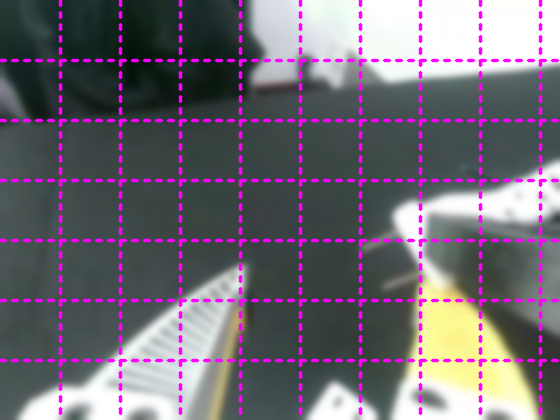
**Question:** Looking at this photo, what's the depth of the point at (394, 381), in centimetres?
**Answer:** About 25.5 cm

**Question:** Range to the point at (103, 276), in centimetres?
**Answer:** About 30.6 cm

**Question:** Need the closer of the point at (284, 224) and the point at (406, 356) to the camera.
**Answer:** The point at (406, 356)

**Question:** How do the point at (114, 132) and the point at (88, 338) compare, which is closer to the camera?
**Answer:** The point at (88, 338)

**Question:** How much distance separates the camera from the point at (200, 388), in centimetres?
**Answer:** About 8.2 cm

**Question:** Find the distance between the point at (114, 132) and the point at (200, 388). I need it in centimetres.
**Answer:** About 41.2 cm

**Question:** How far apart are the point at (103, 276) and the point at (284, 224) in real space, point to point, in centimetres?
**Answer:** About 15.2 cm

